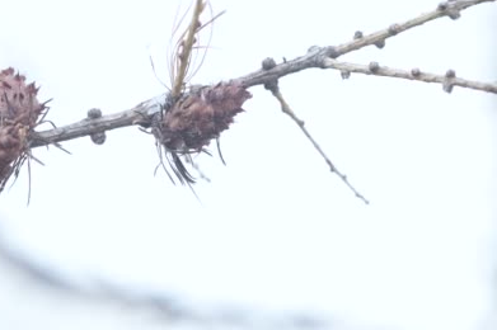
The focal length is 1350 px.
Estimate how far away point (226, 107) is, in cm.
33.4
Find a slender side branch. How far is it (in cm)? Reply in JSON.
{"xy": [418, 20], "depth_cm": 33.1}
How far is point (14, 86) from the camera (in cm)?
34.6
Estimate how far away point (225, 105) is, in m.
0.334
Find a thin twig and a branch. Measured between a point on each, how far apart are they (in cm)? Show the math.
Thin twig: at (411, 75), depth ≈ 32.1 cm
Branch: at (310, 137), depth ≈ 34.3 cm
Difference across the image ≈ 2.5 cm
Depth difference = 34.3 - 32.1 = 2.2 cm
Distance = sqrt(difference across the image^2 + depth difference^2) = sqrt(2.5^2 + 2.2^2) = 3.3 cm
